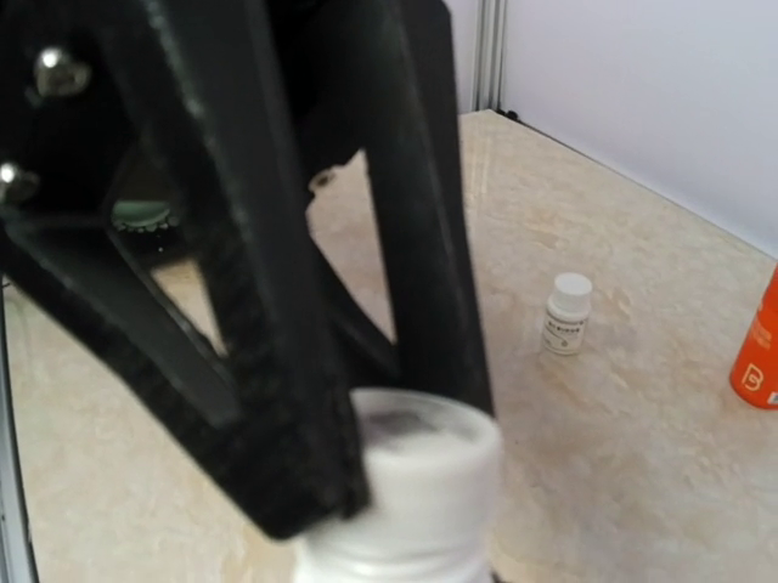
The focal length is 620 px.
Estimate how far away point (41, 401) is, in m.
0.439
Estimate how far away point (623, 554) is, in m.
0.337
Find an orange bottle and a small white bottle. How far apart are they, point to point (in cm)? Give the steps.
Orange bottle: at (755, 373), depth ≈ 41.5 cm
Small white bottle: at (568, 309), depth ≈ 45.5 cm
Difference in the image plane ≈ 14.4 cm
Depth difference = 45.5 - 41.5 = 4.0 cm
Total distance = √(difference in the image plane² + depth difference²) = √(14.4² + 4.0²) = 14.9 cm
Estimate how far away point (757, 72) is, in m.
0.575
